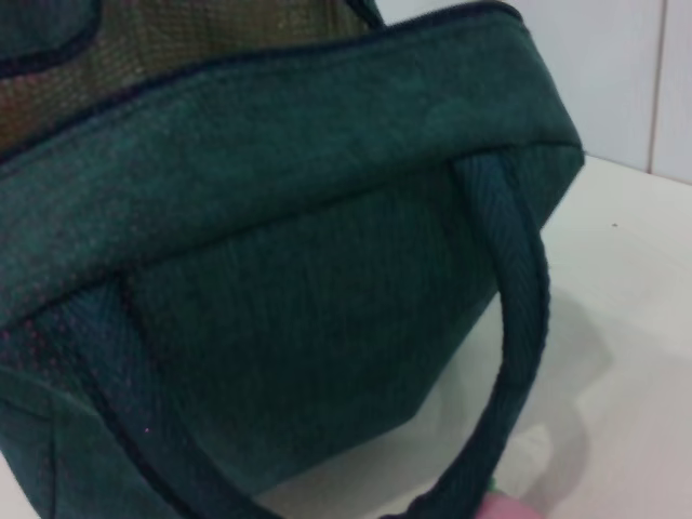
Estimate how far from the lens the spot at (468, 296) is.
Approx. 21.2 centimetres
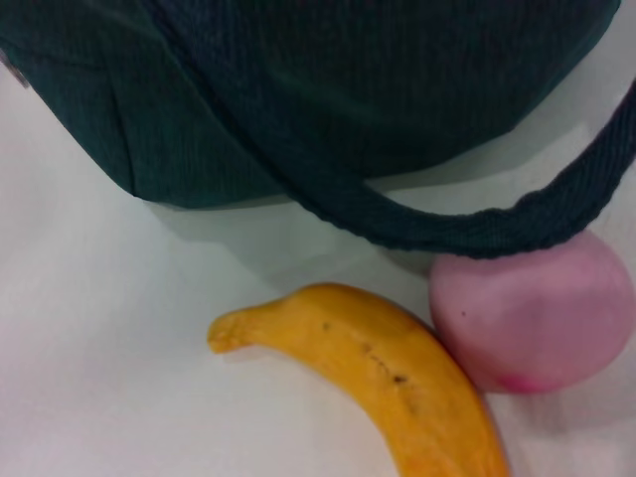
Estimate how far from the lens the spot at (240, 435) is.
Approx. 21.5 centimetres
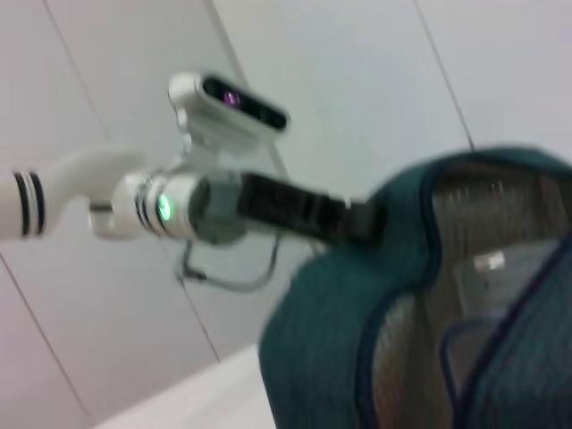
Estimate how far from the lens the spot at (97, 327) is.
Approx. 140.8 centimetres
